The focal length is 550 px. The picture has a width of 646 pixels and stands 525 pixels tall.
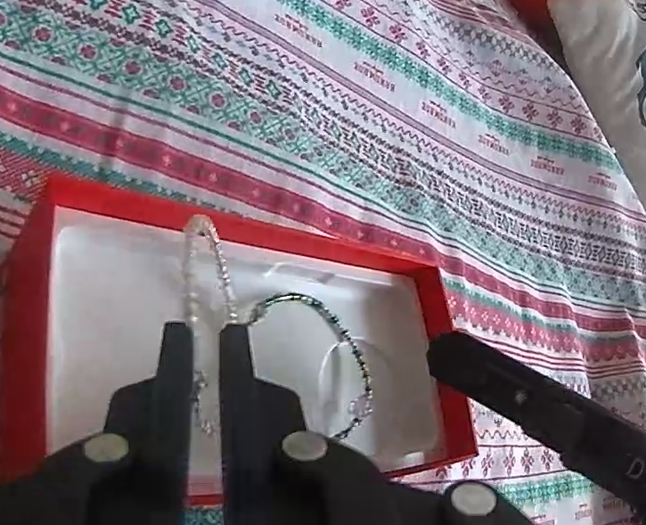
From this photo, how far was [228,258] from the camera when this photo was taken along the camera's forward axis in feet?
0.61

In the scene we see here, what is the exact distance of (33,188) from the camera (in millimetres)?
184

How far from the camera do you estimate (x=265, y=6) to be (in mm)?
307

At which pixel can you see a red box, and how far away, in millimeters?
(24,339), 133 millimeters

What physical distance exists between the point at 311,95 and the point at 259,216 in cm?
9.8

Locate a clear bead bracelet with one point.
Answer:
(200, 257)

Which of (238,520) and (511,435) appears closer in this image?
(238,520)

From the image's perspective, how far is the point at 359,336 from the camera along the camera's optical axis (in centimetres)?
22.6

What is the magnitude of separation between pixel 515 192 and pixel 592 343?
0.537 ft

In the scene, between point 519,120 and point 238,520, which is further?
point 519,120

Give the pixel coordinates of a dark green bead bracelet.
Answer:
[320, 321]

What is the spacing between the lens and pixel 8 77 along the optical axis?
0.596ft

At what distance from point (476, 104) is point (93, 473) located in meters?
0.44

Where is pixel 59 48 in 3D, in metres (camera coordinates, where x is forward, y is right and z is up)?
(0.197, -0.108, 0.089)

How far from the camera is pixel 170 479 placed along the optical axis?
7.6 centimetres

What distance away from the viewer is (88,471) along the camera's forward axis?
0.234 feet

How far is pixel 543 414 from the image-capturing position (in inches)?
5.99

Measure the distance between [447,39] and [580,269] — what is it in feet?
0.80

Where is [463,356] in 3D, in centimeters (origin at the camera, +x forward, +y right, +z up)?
(18.6, 5.0, -3.3)

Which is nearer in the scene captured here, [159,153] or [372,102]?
[159,153]
